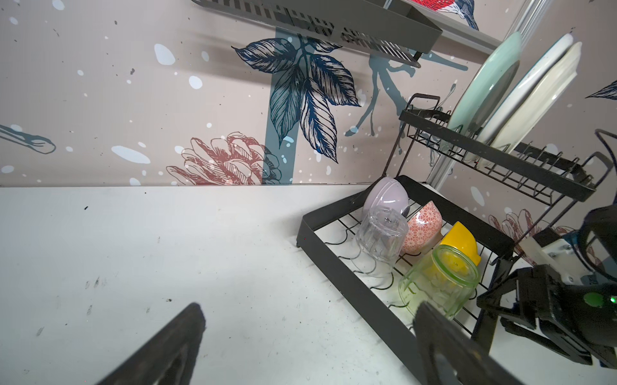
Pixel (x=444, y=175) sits 0.802 metres from the camera.
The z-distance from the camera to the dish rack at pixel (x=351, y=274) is 0.331 metres.
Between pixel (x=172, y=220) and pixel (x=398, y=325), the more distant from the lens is pixel (x=172, y=220).
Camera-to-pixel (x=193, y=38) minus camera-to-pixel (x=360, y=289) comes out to 0.076 metres.
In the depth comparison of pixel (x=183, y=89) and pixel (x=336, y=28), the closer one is pixel (x=336, y=28).
